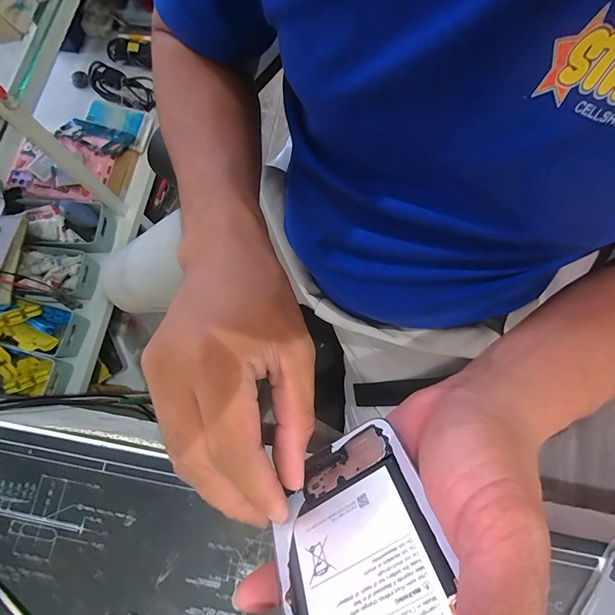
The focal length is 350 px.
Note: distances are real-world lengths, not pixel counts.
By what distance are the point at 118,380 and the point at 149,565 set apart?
2.978 ft

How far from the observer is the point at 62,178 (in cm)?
84.9

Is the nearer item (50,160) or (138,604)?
(138,604)

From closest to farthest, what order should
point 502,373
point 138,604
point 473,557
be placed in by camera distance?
point 473,557 < point 502,373 < point 138,604

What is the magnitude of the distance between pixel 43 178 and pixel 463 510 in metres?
1.07

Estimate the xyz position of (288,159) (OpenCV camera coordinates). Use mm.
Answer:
(-25, -197, 466)

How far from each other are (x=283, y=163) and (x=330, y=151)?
226mm

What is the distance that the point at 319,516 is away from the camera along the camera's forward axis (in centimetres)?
16.2

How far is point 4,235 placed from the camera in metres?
0.79

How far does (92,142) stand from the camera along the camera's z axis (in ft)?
2.92

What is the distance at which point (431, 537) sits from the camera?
133 mm

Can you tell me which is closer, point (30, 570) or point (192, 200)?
point (192, 200)

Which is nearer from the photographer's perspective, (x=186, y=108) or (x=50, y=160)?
(x=186, y=108)

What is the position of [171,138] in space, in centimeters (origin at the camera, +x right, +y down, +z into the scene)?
(-10.6, -13.1, 27.2)

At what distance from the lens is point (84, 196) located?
85.7 centimetres

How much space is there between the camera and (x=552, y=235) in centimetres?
19.9

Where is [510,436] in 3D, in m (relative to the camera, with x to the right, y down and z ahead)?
(0.079, 0.050, 0.136)

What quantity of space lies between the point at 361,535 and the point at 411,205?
0.633 feet

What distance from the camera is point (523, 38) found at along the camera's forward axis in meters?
0.14

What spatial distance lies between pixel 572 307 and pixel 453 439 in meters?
0.16

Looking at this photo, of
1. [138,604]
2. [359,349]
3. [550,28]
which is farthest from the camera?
[359,349]

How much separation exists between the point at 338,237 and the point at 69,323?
0.71m

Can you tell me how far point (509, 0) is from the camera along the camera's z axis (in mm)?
130
